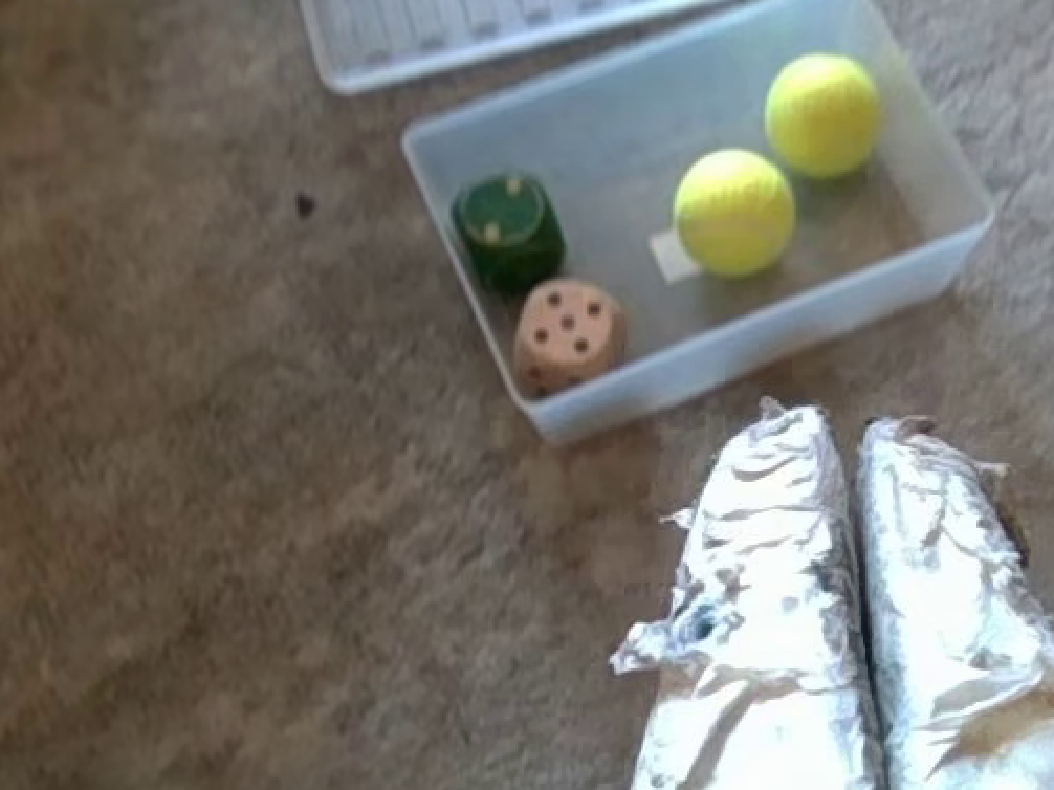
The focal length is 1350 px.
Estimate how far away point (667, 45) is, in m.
0.735
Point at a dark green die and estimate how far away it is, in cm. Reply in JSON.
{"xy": [510, 231], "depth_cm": 71.0}
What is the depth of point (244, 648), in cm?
69.3
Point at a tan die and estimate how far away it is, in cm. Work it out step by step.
Position in the image: (566, 334)
Opposite edges: (514, 338), (627, 338)
Apparent size = 627 - 514 = 113 px
Real size ≈ 5.8 cm
Distance from the camera = focal length × real size / apparent size = 1350 × 5.8 / 113 = 69.3 cm
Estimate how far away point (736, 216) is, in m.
0.715
